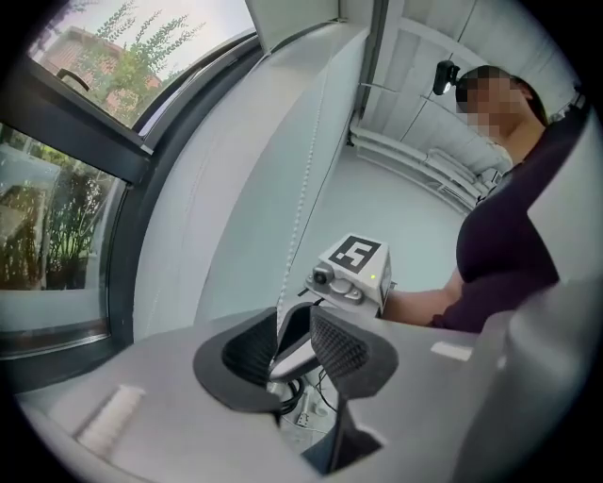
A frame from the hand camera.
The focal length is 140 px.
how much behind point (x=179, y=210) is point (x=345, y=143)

Approximately 151.7cm.

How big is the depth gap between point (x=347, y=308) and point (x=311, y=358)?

Point (x=347, y=308) is farther by 3.6cm.

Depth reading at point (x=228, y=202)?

Depth: 20.8cm.

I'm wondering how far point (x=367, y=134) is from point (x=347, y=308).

Roughly 194.3cm.

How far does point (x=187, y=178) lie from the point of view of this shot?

23.2cm, roughly.

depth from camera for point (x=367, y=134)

Maybe 134.8cm.

